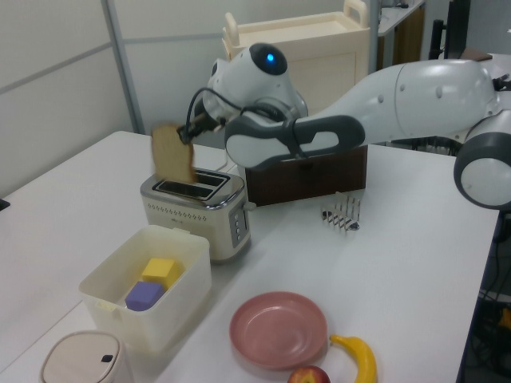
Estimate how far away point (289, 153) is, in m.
0.783
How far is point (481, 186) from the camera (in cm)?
60.4
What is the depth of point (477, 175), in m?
0.602
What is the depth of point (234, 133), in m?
0.813
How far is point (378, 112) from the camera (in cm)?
69.7
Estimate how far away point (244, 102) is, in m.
0.878
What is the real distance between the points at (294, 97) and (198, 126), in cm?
23.4
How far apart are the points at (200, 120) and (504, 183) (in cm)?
58.3
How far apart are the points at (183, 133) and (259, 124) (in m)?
0.254
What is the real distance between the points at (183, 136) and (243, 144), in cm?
23.7
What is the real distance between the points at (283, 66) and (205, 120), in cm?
21.6
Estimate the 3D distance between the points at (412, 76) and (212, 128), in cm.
43.9
